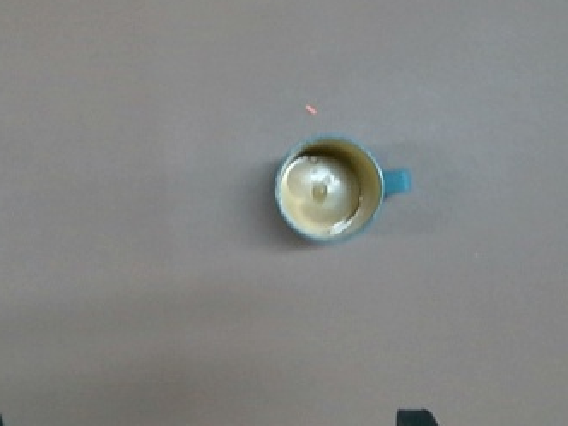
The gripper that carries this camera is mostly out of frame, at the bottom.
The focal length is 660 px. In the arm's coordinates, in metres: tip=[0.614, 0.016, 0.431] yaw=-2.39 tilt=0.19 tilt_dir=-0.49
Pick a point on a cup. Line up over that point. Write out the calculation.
Cup: at (334, 187)
Spot straight below the gripper: (260, 278)
Gap right in the picture ≈ 0.068 m
Gap up in the picture ≈ 0.082 m
Picture right, in the arm's axes = (cos(yaw), sin(yaw)) = (cos(-2.39), sin(-2.39)) = (-0.731, -0.683)
Picture up, in the arm's axes = (-sin(yaw), cos(yaw)) = (0.683, -0.731)
Move = gap right × picture right + gap up × picture up = 0.068 × (-0.731, -0.683) + 0.082 × (0.683, -0.731) = (0.006, -0.106) m
New position = tip + move = (0.614, 0.016) + (0.006, -0.106) = (0.620, -0.090) m
Distance to move = √(0.006² + (-0.106)²) = 0.106 m
Already lined up (within 0.02 m)? 0.106 ≥ 0.02, so no
